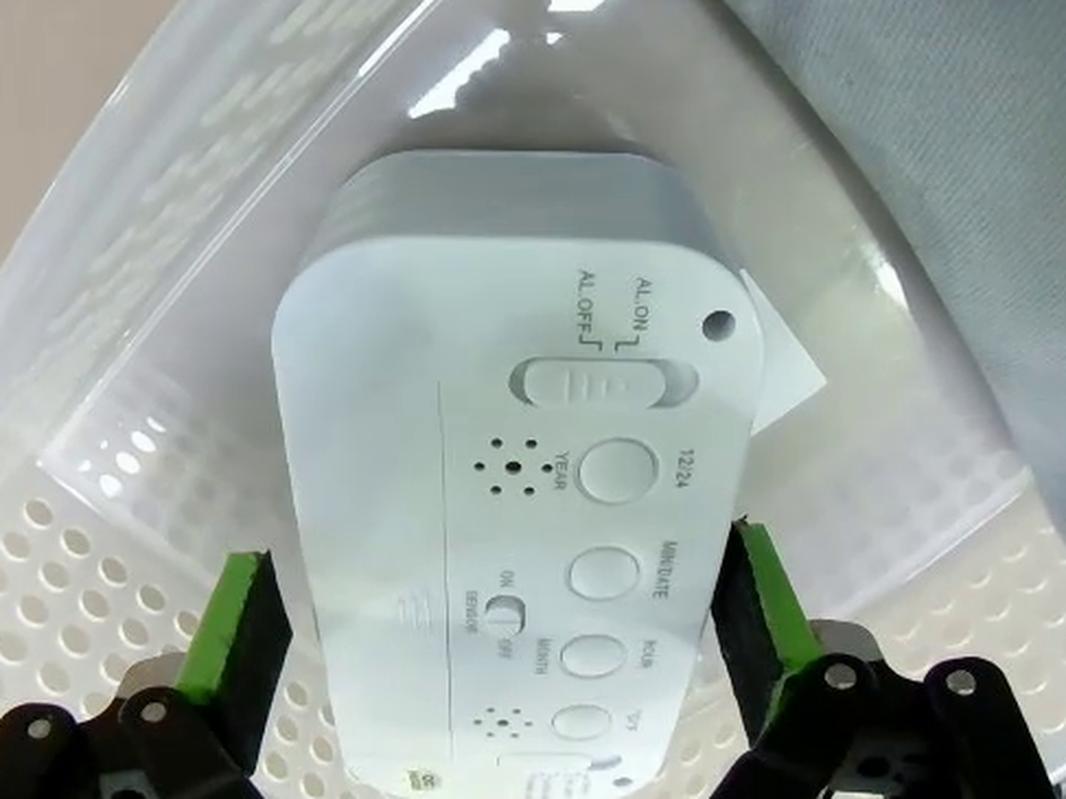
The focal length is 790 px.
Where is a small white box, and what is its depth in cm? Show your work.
Pixel: (522, 511)
Edges: (290, 478), (738, 478)
Size in pixels = 738 - 290 = 448 px
Physical size: about 6.6 cm
Distance = focal length * physical size / size in pixels = 790 * 6.6 / 448 = 11.6 cm
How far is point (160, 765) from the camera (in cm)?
8.6
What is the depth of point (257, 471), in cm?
18.0
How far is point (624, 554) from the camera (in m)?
0.116
